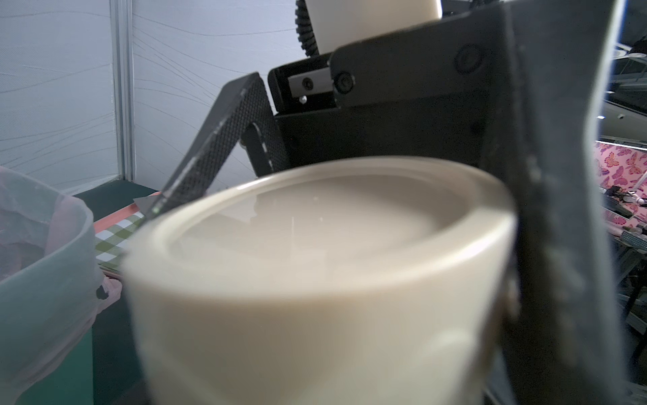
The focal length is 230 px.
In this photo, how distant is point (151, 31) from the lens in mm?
631

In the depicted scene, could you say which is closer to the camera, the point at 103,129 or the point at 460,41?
the point at 460,41

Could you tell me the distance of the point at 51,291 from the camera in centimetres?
14.7

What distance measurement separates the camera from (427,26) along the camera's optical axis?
0.074m

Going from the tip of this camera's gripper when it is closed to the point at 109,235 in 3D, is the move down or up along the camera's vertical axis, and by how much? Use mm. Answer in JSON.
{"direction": "down", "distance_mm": 31}

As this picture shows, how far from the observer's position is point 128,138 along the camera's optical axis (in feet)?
2.339

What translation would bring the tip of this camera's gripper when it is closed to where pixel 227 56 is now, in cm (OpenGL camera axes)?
(-25.8, 41.3, -54.0)

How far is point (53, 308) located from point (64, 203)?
0.275ft

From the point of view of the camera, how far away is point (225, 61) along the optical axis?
0.639 metres

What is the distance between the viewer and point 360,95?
0.297 ft

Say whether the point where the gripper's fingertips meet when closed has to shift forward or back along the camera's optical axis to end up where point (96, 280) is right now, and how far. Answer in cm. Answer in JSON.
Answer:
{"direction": "forward", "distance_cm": 9.5}

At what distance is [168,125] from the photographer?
706 millimetres

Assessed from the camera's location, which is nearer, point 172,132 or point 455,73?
point 455,73

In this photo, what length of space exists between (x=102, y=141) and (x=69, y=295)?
0.706 metres

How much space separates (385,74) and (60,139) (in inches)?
31.89

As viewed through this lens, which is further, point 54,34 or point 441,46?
point 54,34

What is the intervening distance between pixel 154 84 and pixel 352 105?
0.816 meters

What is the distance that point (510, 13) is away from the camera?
6.3 centimetres

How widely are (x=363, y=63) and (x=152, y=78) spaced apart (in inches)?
32.32

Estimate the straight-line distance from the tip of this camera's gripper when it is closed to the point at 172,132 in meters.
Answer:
0.805

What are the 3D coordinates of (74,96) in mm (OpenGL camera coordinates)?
(-606, 227, -559)

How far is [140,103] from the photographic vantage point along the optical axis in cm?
69.3

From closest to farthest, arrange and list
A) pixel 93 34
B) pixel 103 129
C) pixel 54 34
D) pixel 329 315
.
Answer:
1. pixel 329 315
2. pixel 54 34
3. pixel 93 34
4. pixel 103 129

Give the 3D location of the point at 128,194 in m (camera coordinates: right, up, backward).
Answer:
(-0.549, 0.000, -0.652)

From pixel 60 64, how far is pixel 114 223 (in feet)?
1.176

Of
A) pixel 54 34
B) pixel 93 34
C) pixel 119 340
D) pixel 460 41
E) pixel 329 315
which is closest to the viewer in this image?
pixel 329 315

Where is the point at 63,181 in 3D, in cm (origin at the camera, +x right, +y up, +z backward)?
(-65.9, 3.2, -58.0)
